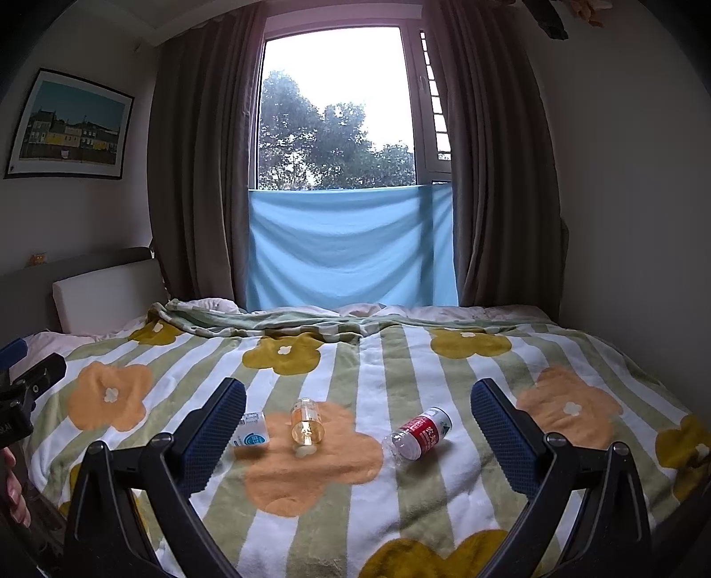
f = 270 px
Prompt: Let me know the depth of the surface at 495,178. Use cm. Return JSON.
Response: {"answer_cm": 89.2}

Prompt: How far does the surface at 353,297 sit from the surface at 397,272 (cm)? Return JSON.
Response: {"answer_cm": 22.8}

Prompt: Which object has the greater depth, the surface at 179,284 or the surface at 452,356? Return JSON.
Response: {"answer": "surface at 179,284"}

